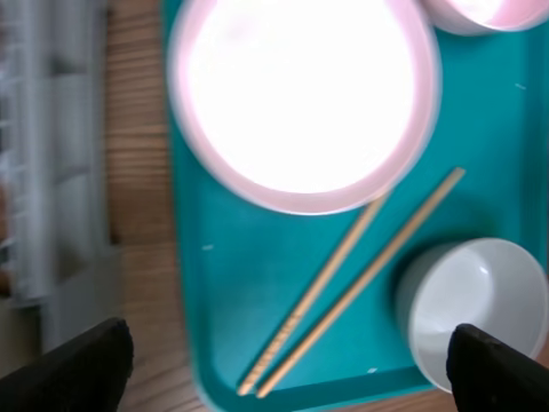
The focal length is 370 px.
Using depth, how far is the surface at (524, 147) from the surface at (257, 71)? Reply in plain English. About 23.7 centimetres.
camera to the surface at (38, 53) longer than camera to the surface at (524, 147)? no
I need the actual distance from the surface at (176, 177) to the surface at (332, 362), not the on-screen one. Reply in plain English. Estimated: 18.7 centimetres.
